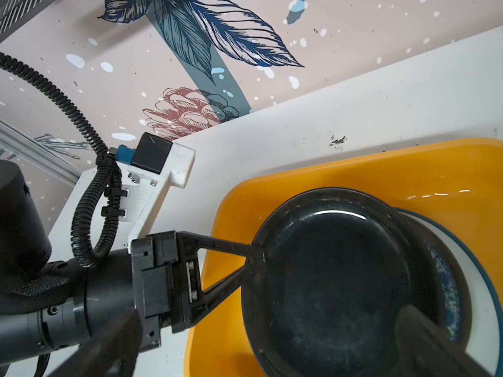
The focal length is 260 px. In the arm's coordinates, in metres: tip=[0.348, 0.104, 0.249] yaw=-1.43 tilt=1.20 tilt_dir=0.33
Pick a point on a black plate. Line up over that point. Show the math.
Black plate: at (333, 283)
Spot straight below the gripper: (348, 360)
Error right in the image ≈ -0.001 m
Error up in the image ≈ 0.048 m
Image right, in the arm's axes = (cos(yaw), sin(yaw)) = (cos(-1.43), sin(-1.43)) = (0.140, -0.990)
Image up, in the arm's axes = (-sin(yaw), cos(yaw)) = (0.990, 0.140)
Move = error right × image right + error up × image up = -0.001 × (0.140, -0.990) + 0.048 × (0.990, 0.140) = (0.047, 0.008) m
Goal = tip + move = (0.348, 0.104) + (0.047, 0.008) = (0.395, 0.112) m
Length of the move = √(0.047² + 0.008²) = 0.048 m
Lined up to begin with (within 0.02 m)? 0.048 ≥ 0.02, so no
